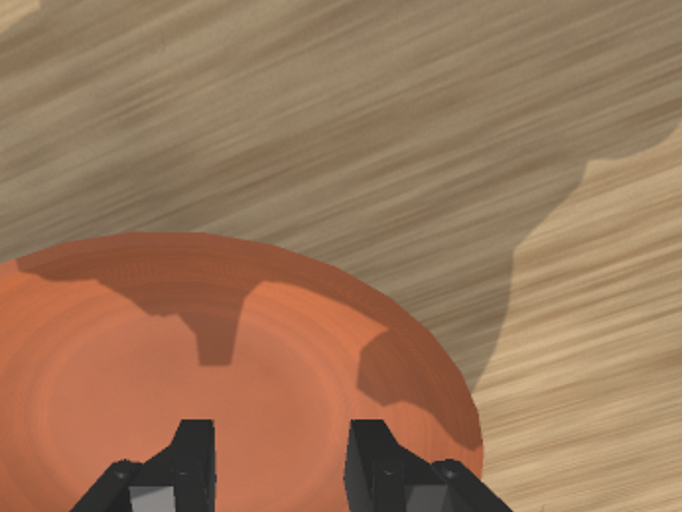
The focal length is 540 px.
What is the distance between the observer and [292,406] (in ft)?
0.57

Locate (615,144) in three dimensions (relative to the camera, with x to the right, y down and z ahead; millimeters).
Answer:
(68, -27, 157)

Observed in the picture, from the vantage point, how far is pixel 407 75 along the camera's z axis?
139mm

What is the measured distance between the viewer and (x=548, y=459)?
0.21m

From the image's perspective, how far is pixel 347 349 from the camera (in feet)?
0.51

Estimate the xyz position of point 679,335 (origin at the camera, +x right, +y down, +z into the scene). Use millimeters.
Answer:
(103, 26, 190)

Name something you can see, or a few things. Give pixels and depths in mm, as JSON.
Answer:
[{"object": "bowl", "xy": [123, 381], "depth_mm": 157}]

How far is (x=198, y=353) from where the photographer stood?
15.7 cm

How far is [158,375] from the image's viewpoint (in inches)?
6.23

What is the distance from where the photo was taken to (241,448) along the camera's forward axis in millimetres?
177

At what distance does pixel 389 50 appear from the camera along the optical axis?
0.14 metres
